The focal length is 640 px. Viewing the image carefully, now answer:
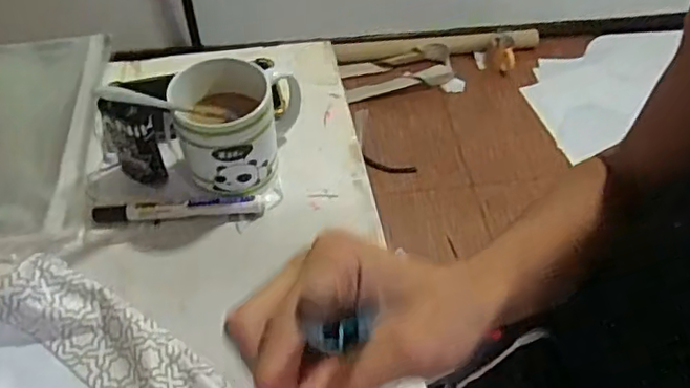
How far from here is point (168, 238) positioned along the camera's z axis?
1.745ft

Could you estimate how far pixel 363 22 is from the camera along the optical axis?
2.050 m

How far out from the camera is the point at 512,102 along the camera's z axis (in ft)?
6.219

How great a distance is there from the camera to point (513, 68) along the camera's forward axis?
195.6 centimetres

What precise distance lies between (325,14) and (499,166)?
763 millimetres

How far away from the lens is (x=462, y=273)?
30.4 cm

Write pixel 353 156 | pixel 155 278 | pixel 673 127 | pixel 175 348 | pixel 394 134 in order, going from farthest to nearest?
1. pixel 394 134
2. pixel 353 156
3. pixel 155 278
4. pixel 175 348
5. pixel 673 127

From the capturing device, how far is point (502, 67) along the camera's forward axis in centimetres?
196.1

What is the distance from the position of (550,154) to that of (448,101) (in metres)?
0.337

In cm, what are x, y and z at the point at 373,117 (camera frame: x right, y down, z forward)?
(8.3, -22.0, 185.4)

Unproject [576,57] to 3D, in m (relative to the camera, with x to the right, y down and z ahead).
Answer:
(0.740, -0.438, 2.050)

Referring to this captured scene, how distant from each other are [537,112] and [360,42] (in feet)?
1.888

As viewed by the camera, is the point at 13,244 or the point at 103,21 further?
the point at 103,21

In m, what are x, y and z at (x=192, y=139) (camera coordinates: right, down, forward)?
(-0.117, -0.041, 0.492)

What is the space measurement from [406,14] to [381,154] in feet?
1.703

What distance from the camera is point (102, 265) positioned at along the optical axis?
509 millimetres

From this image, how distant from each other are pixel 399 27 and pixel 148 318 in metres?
1.672

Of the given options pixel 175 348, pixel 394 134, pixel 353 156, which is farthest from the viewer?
pixel 394 134

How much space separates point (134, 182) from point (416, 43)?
5.086 feet

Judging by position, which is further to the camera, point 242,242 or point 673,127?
point 242,242

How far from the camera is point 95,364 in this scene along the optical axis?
0.461 metres

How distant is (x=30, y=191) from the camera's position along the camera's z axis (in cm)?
77.7

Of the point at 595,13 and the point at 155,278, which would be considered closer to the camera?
the point at 155,278
